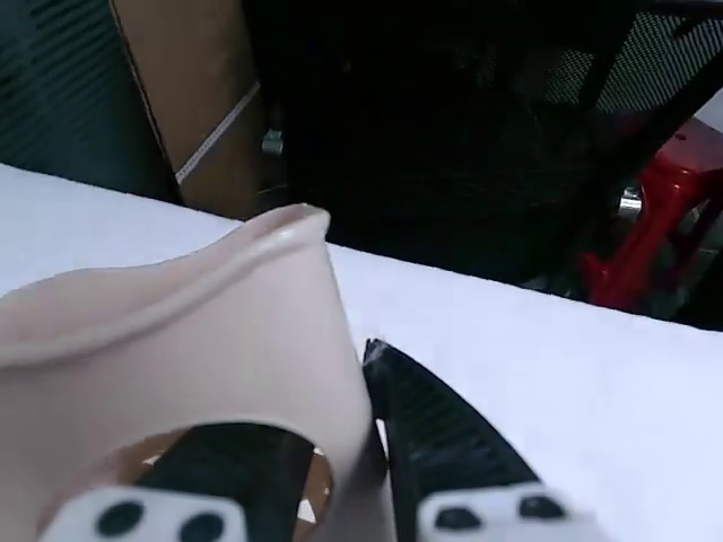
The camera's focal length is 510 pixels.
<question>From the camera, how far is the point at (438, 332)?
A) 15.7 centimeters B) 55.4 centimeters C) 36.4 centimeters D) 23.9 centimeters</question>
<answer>C</answer>
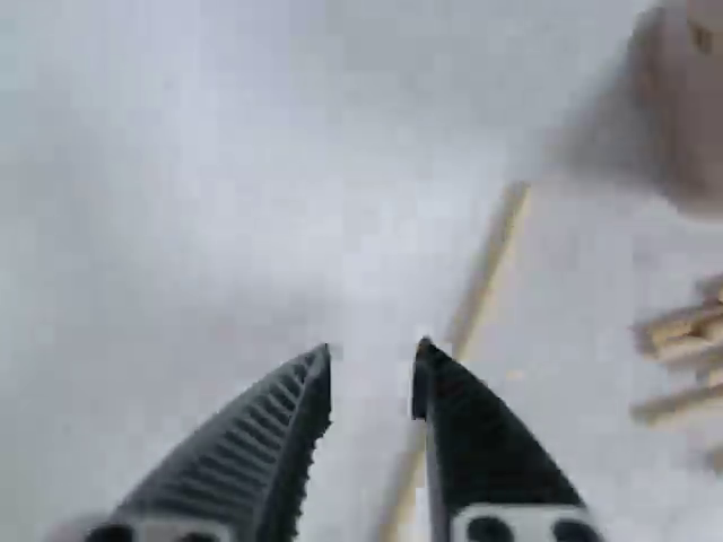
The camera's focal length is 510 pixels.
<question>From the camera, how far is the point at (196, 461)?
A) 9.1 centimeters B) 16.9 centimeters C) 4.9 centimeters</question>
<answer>A</answer>
